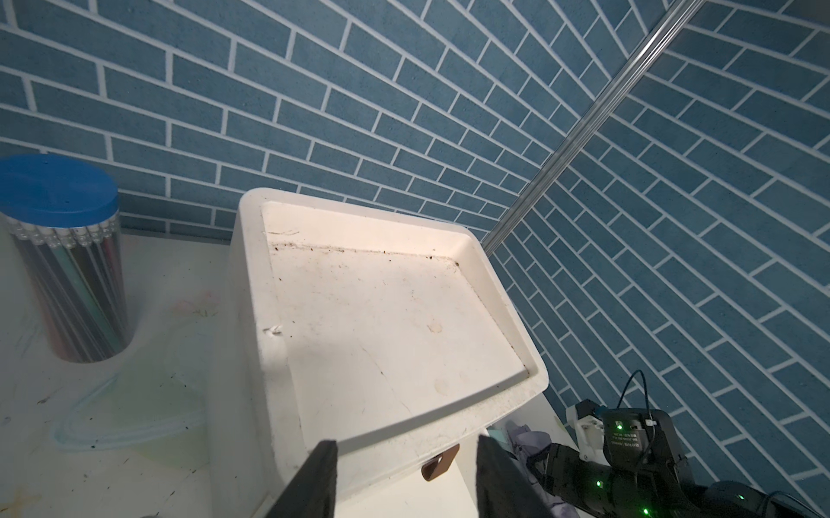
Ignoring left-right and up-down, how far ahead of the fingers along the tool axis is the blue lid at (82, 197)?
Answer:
Around 169 millimetres.
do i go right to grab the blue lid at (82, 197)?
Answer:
No.
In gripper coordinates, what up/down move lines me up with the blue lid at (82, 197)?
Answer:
Up by 39 millimetres.
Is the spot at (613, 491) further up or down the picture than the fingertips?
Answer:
Down.
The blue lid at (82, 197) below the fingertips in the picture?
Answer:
No.
